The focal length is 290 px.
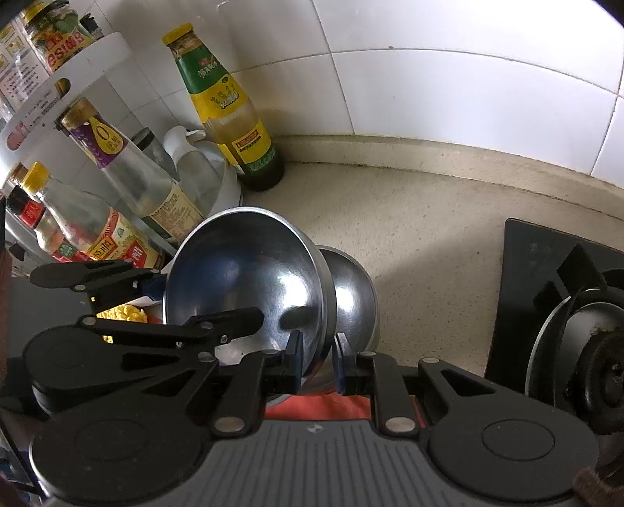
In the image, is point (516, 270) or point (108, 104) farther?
point (108, 104)

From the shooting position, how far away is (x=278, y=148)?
1.342 feet

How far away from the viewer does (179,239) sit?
1.058 feet

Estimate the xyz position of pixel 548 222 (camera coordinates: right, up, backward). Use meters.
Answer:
(0.271, 0.056, -0.255)

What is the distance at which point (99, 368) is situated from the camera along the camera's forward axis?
8.0cm

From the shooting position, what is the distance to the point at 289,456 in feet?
0.15

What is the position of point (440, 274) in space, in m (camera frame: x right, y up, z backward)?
(0.125, -0.004, -0.273)

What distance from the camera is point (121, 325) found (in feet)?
0.36

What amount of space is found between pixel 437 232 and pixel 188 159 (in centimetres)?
35.8

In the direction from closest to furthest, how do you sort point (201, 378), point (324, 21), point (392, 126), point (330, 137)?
1. point (201, 378)
2. point (324, 21)
3. point (392, 126)
4. point (330, 137)

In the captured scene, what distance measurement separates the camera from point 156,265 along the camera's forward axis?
1.050ft

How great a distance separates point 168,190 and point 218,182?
90 millimetres

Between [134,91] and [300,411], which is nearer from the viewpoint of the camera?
[300,411]

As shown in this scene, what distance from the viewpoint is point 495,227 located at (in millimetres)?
277

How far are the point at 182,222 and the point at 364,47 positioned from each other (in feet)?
0.92

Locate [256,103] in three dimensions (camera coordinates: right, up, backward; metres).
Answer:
(-0.083, 0.234, -0.355)

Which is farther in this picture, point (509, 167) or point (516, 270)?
point (509, 167)

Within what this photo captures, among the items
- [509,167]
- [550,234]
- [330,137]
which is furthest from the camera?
[330,137]

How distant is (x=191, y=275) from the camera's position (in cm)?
16.5

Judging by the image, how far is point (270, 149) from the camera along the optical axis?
367 millimetres

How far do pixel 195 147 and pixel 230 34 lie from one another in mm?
196

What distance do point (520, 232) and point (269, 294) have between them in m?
0.27

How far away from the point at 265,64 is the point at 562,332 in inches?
16.29
